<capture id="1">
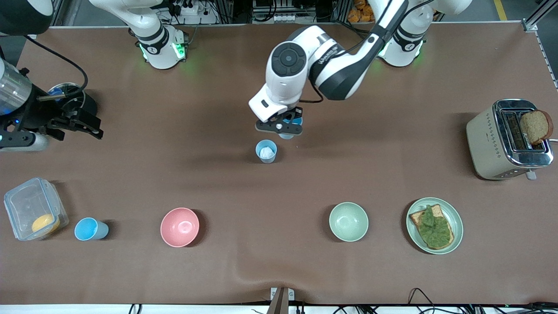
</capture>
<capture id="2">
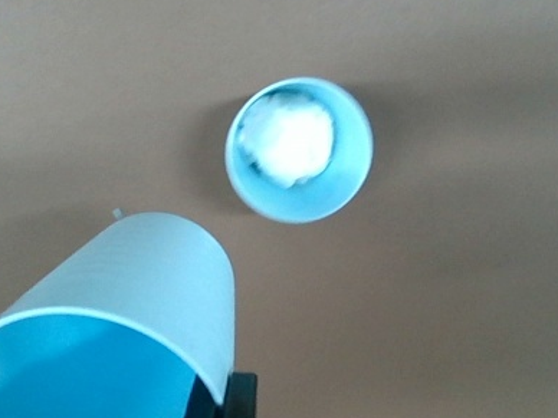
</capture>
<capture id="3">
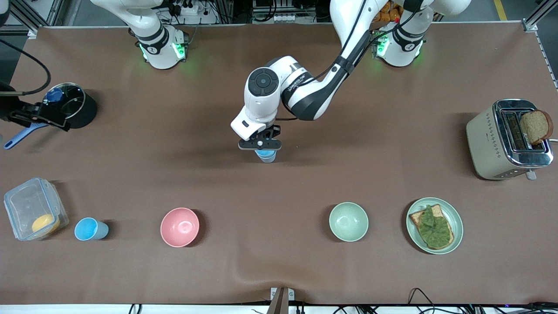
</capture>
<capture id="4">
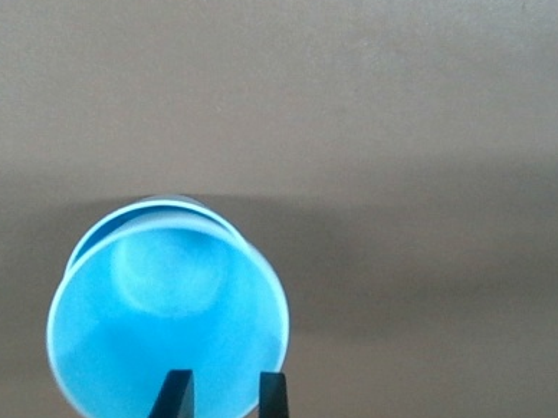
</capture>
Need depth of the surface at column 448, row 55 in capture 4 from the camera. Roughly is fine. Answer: It's about 30 cm away.
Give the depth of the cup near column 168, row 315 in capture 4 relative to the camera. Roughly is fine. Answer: Approximately 27 cm.
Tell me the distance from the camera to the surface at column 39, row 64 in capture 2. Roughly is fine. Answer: Somewhere near 34 cm.
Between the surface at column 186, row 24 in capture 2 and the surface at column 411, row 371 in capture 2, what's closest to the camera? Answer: The nearer one is the surface at column 186, row 24 in capture 2.
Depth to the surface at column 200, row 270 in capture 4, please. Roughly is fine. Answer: 27 cm or so.
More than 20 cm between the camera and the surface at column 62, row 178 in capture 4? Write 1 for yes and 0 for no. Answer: 1
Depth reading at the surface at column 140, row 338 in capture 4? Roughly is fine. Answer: Around 25 cm.
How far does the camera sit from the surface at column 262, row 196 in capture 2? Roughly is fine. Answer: Maybe 32 cm.
